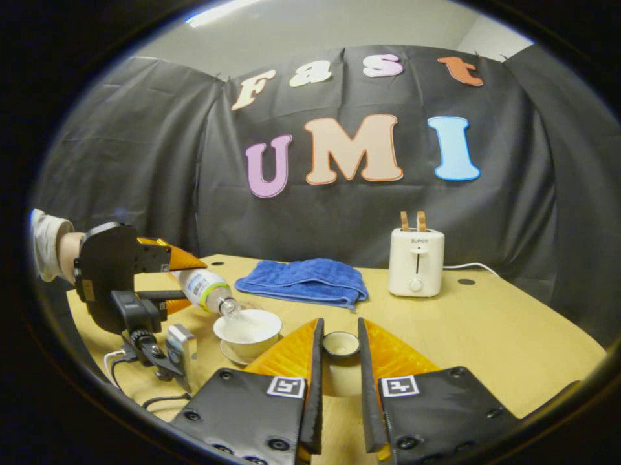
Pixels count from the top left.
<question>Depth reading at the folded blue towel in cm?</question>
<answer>~47.1 cm</answer>
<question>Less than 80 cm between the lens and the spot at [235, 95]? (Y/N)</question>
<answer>N</answer>
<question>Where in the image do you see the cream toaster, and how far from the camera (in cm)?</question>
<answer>[416, 261], 39.3 cm</answer>
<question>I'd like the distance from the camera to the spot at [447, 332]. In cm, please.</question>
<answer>~24.3 cm</answer>
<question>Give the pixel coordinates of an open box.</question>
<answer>Open box not found</answer>
